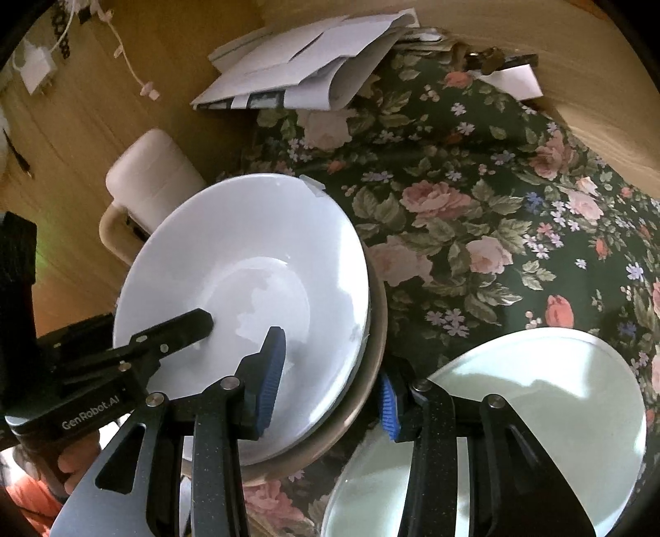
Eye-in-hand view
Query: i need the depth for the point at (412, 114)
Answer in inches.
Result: about 6.8 in
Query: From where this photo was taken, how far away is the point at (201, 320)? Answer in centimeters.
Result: about 14.1 cm
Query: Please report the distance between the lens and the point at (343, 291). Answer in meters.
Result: about 0.098 m
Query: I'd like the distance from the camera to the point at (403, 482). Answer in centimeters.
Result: about 8.8 cm
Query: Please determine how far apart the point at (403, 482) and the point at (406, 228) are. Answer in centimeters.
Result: about 17.1 cm
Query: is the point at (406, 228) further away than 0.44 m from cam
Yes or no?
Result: no
